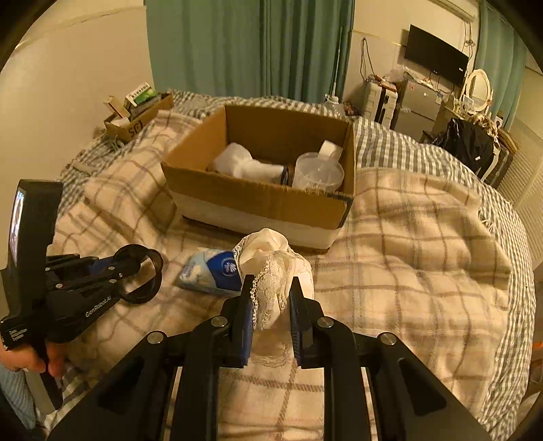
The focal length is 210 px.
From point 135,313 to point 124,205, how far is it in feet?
0.504

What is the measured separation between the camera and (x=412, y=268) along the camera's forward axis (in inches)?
8.75

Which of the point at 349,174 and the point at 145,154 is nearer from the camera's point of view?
the point at 349,174

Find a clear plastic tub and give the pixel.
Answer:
[317, 171]

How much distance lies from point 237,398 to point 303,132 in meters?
0.361

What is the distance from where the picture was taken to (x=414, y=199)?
265 millimetres

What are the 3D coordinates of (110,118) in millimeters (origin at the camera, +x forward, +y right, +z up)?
(461, -527, 358)

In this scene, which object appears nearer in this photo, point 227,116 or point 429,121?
point 227,116

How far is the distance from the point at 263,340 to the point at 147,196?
0.282 meters

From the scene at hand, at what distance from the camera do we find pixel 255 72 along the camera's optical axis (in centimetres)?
175.9

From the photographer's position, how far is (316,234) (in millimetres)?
233

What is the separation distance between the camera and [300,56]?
1666 millimetres

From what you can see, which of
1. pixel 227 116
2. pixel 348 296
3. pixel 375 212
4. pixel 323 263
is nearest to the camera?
pixel 348 296

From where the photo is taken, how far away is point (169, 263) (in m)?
0.253

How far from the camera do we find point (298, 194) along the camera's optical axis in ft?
0.629

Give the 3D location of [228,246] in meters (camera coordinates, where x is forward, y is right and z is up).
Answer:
(0.266, -0.055, -0.024)

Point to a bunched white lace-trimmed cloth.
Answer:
[275,268]

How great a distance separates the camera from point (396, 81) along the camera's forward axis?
4.508ft

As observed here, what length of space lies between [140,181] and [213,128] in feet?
0.478
